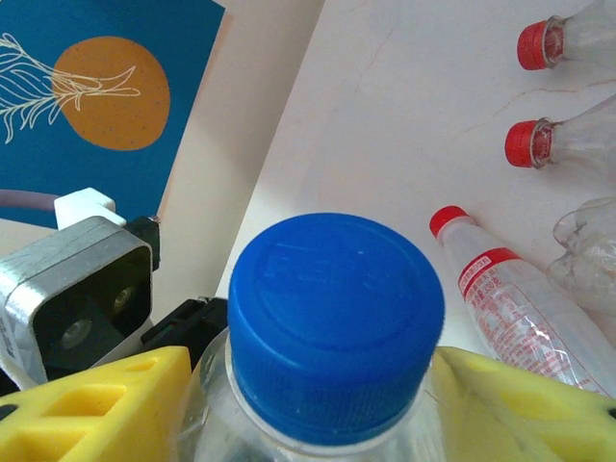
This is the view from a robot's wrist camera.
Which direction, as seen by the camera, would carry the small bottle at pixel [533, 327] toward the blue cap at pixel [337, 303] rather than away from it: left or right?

left

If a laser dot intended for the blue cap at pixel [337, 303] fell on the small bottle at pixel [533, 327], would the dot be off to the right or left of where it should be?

right

